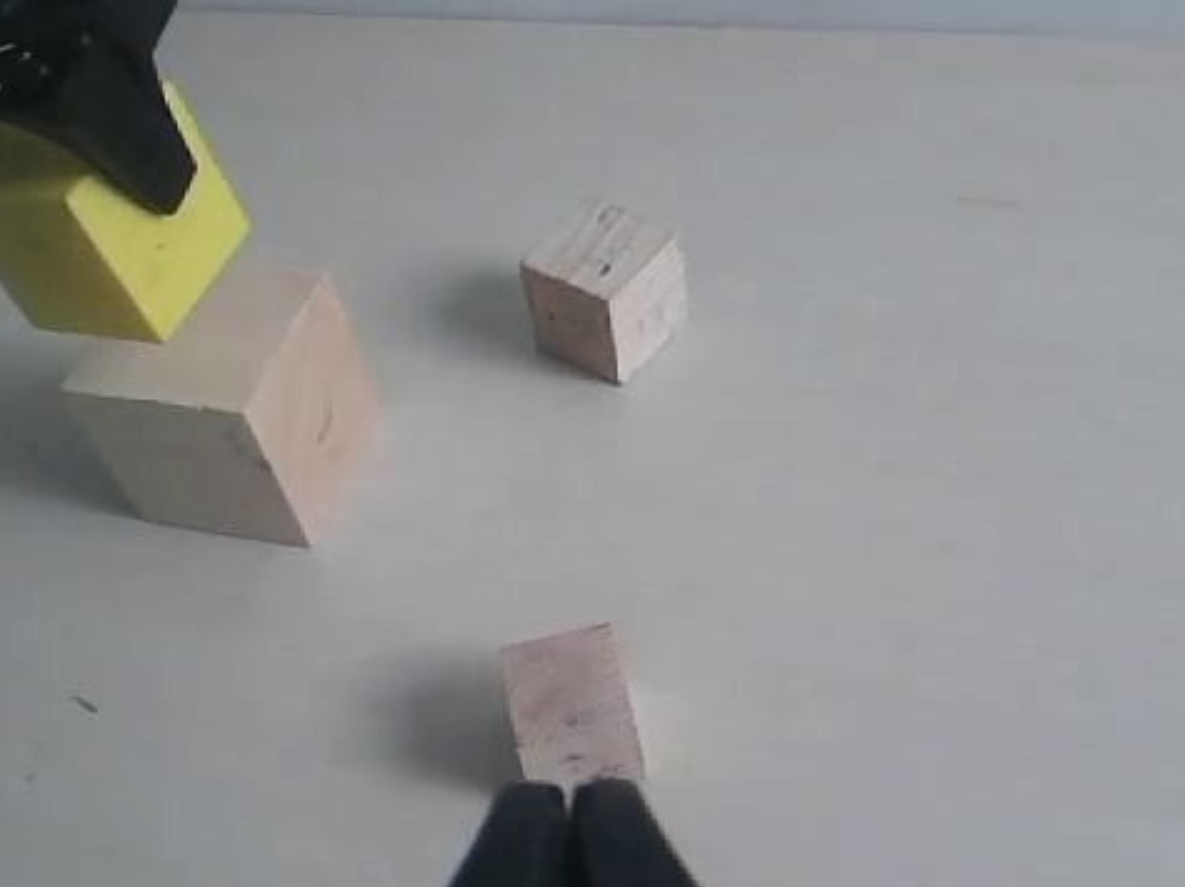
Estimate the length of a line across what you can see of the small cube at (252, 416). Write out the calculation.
Physical size ≈ 11.0 cm
Edge pixels: (122, 488), (362, 357)
Apparent size = √((362 - 122)² + (488 - 357)²) = 273 px
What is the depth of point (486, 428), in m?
0.528
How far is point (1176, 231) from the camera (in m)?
0.540
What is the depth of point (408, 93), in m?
0.702
